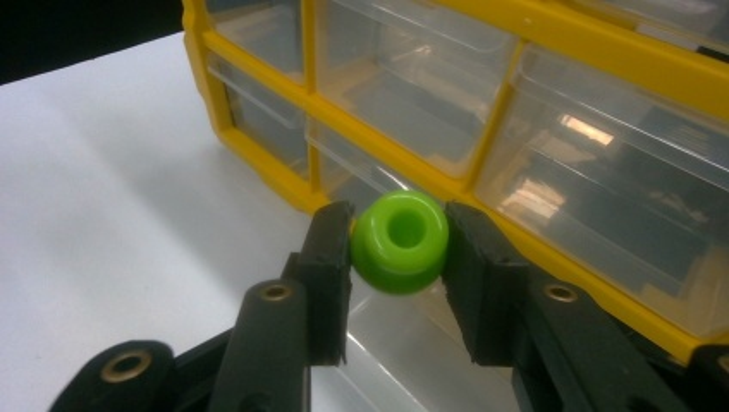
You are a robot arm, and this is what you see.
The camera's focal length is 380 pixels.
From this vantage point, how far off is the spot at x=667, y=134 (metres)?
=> approx. 0.113 m
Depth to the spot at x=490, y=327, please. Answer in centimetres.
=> approx. 7.5 cm
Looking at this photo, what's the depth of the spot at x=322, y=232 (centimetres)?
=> approx. 8.7 cm
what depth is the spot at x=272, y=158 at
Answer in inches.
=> approx. 13.5 in
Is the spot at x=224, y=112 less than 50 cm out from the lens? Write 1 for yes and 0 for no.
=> 1
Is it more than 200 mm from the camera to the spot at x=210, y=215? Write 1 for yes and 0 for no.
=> 1
